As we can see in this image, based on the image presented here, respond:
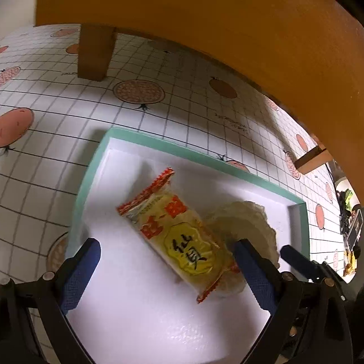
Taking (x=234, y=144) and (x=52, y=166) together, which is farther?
(x=234, y=144)

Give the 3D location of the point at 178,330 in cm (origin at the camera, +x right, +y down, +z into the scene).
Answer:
(0.0, 13.2, 11.2)

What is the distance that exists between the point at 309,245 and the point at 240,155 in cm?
17.6

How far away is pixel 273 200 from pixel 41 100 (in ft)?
1.112

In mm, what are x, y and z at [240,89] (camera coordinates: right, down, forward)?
(138, -216, 343)

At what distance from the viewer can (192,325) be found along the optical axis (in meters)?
0.118

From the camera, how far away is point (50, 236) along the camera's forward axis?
10.4 centimetres

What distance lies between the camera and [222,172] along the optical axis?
7.11 inches

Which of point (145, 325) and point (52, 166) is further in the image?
point (52, 166)

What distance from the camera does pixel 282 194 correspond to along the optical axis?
0.694 ft

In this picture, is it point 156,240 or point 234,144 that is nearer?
point 156,240

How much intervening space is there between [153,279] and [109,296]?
3.9 centimetres

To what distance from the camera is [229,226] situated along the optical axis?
13.6cm

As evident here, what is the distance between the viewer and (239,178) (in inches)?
7.43

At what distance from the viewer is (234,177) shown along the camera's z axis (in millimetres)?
187

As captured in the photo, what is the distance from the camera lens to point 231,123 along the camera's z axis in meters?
0.260

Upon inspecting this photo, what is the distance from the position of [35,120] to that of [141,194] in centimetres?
15.3
